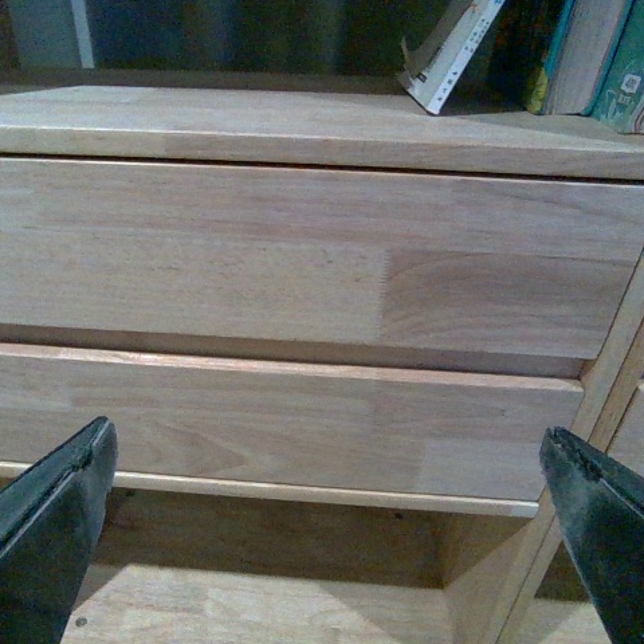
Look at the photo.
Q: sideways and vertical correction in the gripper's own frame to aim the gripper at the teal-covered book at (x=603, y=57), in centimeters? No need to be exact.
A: right 23, then up 5
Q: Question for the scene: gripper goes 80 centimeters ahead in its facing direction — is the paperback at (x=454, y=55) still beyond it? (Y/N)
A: N
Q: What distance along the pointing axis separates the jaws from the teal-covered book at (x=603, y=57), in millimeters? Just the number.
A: 353
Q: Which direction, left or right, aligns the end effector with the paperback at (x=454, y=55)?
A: right
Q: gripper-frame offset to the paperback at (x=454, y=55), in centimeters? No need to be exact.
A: right 12, then up 5, then forward 35
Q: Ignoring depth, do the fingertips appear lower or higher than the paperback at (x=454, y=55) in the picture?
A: lower
